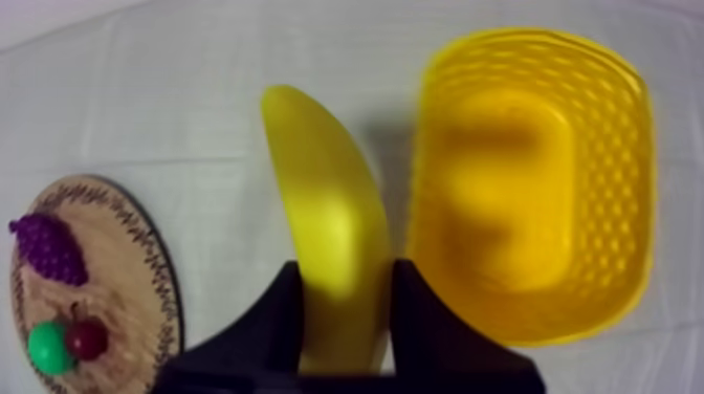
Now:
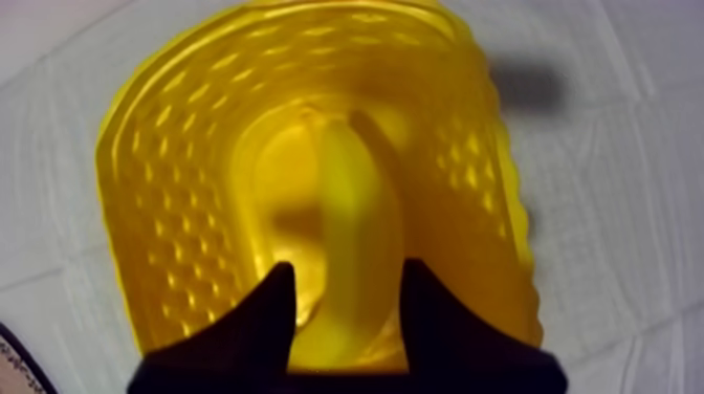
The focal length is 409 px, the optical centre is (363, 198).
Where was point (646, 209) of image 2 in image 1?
[692, 240]
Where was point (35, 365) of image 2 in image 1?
[160, 239]
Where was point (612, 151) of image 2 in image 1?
[679, 194]
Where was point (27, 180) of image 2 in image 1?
[228, 73]
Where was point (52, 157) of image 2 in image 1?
[267, 63]
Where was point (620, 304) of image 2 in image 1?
[664, 300]
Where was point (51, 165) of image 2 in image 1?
[264, 69]
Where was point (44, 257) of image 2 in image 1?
[224, 143]
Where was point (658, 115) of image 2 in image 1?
out of view
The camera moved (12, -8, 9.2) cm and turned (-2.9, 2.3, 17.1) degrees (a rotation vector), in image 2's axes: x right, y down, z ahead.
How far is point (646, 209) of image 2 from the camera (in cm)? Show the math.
Match in image 1: (692, 240)
Lens distortion: too large to triangulate
Estimated depth ≈ 23.9 cm
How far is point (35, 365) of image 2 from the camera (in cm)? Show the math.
Match in image 1: (160, 239)
Lens distortion: too large to triangulate
Estimated depth ≈ 27.7 cm
